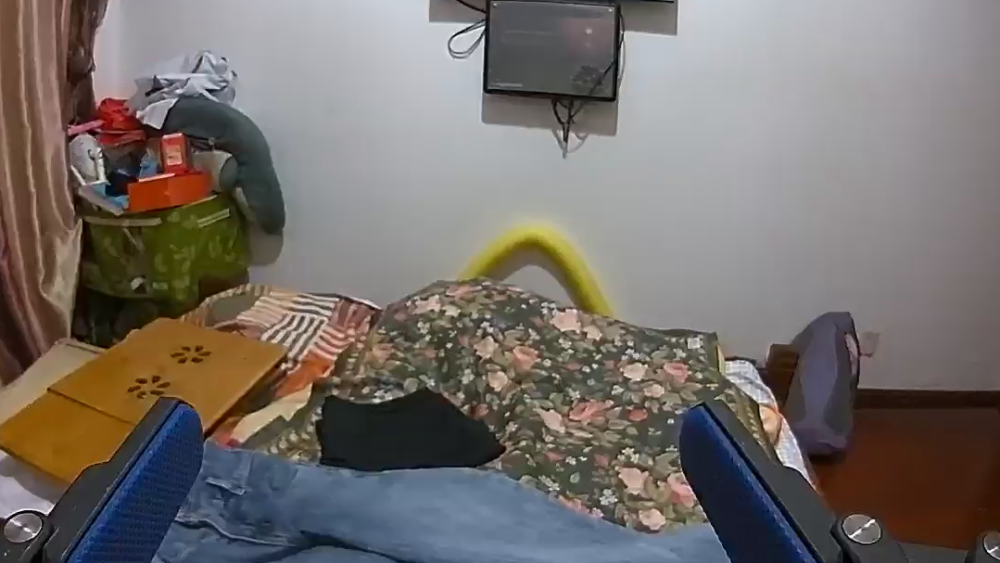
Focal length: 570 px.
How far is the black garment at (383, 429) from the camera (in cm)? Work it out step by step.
Real size: about 23.5 cm
Opposite edges: (318, 432), (486, 426)
Size in pixels = sqrt((486 - 318)^2 + (432 - 426)^2) = 168 px
Distance = focal length * real size / size in pixels = 570 * 23.5 / 168 = 79.7 cm
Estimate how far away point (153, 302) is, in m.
1.743
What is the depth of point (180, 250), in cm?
163.6
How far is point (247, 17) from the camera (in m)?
1.832
